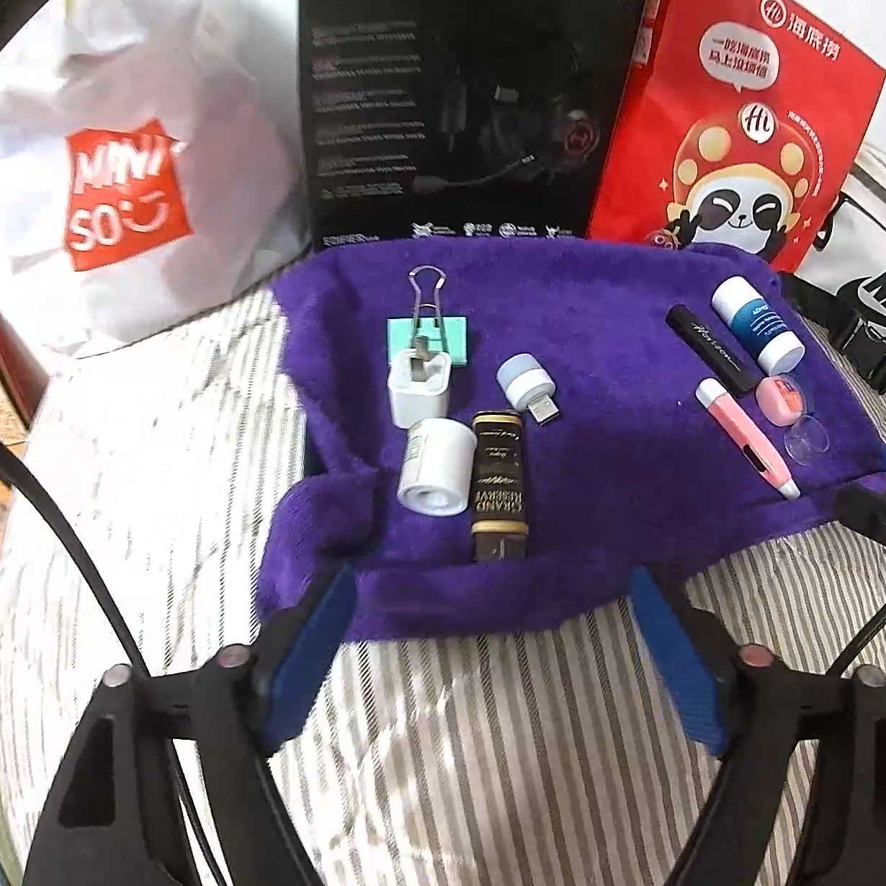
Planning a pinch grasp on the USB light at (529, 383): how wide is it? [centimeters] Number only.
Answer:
2.3
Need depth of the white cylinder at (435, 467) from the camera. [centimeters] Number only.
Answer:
17.0
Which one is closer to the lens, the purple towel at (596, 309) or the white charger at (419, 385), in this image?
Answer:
white charger
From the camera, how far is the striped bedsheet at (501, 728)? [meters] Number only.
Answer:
0.144
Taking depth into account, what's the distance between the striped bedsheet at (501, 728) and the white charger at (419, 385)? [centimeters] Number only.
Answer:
14.6
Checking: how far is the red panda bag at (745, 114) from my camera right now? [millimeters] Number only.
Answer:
212
